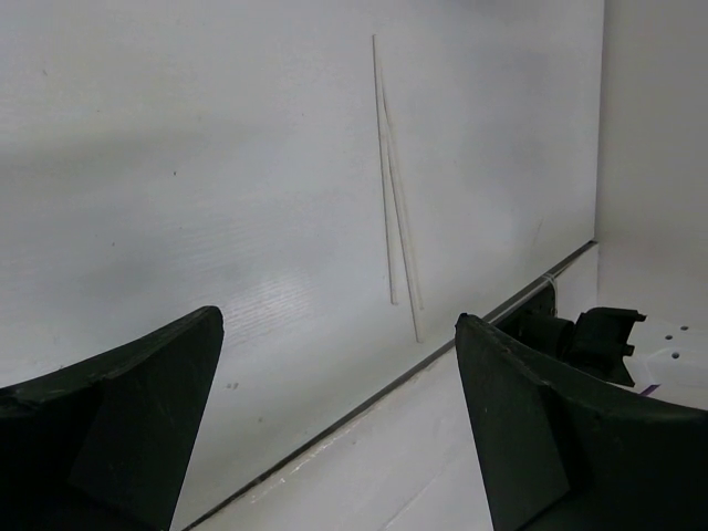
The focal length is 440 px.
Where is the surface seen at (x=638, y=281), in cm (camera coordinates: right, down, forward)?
(49.3, 2.1, 74.5)

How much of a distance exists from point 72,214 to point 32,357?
0.077 m

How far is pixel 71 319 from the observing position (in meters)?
0.231

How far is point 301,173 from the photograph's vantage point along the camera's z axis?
0.320 metres

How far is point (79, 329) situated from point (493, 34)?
0.474 metres

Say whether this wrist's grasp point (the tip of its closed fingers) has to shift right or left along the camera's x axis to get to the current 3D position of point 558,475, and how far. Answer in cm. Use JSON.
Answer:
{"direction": "right", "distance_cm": 4.1}

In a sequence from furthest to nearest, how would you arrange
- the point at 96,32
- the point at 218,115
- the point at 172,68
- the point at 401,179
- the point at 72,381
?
the point at 401,179 > the point at 218,115 > the point at 172,68 > the point at 96,32 > the point at 72,381

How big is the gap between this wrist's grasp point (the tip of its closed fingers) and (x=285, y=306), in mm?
184

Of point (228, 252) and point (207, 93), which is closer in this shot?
point (207, 93)

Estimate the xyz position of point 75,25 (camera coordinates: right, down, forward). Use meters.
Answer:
(-0.138, -0.121, 0.214)

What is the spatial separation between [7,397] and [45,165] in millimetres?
187

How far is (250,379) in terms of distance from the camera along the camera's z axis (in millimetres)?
315

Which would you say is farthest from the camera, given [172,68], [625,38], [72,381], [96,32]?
[625,38]

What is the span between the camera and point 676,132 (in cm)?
64.6

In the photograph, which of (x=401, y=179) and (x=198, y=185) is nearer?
(x=198, y=185)

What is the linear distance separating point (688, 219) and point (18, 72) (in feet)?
2.694

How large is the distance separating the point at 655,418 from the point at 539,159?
58.9cm

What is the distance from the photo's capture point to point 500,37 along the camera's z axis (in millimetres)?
473

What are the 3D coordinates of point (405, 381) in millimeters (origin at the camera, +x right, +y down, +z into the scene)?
(53, 114, 445)

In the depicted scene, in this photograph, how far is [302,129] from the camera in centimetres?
31.5

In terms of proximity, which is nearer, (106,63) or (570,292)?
(106,63)

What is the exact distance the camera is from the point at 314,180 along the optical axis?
1.081ft

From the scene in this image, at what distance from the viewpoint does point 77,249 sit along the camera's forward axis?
8.99 inches

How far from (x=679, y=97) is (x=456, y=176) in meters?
0.439

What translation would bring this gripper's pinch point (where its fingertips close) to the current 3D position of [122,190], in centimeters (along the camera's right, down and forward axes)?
(-12.2, -6.0, 9.0)

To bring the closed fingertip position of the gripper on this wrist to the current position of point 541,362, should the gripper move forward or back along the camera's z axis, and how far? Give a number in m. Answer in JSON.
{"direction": "back", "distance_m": 0.053}

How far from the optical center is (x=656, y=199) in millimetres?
690
